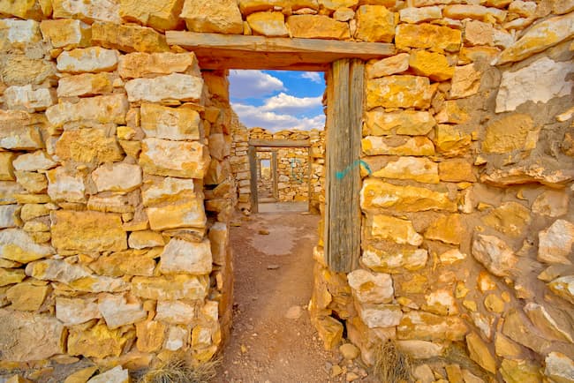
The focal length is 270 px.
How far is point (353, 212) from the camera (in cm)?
193.7
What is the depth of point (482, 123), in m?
1.739
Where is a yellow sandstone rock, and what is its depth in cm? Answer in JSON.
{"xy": [128, 38], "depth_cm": 162.0}
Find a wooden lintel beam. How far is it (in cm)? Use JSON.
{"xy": [273, 50], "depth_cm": 171.0}
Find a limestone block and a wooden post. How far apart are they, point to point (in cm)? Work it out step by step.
Limestone block: at (403, 198), depth ≈ 182.1 cm
Wooden post: at (343, 165), depth ≈ 189.5 cm
Gap across the image ≈ 44.4 cm
Depth gap = 189.5 - 182.1 = 7.4 cm
Total distance = √(gap across the image² + depth gap²) = √(44.4² + 7.4²) = 45.0 cm
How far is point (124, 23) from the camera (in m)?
1.629
